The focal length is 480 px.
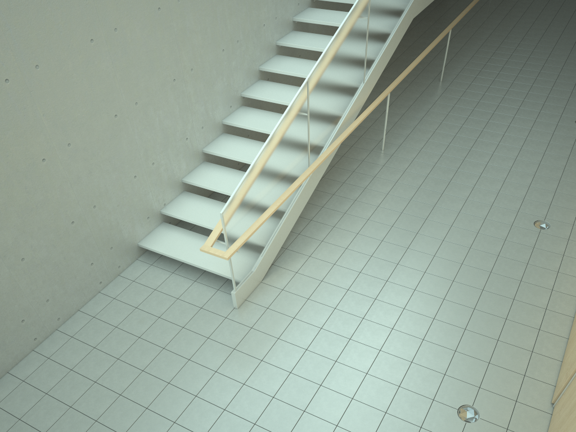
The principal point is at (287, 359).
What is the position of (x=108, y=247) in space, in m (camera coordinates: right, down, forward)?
(-1.99, -1.24, 5.30)

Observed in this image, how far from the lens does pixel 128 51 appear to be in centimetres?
463

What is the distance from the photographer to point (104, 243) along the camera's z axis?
17.2 ft

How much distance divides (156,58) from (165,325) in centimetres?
276

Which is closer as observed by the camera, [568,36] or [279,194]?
[279,194]

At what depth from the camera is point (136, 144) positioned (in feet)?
16.8

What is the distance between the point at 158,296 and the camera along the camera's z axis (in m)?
5.33

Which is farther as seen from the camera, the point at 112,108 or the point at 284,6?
the point at 284,6

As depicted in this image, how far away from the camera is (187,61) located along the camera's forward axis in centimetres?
533

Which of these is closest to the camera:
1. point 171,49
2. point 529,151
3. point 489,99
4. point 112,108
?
point 112,108

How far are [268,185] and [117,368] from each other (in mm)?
2368

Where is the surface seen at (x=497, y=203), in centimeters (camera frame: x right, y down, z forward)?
(269, -200, 614)

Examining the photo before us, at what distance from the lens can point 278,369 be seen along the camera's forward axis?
4.60m

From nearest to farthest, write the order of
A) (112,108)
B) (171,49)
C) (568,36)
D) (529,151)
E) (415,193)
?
(112,108), (171,49), (415,193), (529,151), (568,36)

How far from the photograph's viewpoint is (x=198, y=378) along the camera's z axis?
180 inches

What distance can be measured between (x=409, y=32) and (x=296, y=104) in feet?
24.5

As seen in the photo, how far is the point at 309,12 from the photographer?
687cm

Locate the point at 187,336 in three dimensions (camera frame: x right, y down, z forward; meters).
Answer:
(-1.04, -0.23, 4.92)

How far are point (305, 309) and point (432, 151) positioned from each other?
3748 millimetres

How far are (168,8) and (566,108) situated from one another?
638 centimetres

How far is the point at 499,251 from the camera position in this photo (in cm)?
554

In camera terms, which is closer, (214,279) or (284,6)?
(214,279)

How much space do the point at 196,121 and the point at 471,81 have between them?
5.55 metres
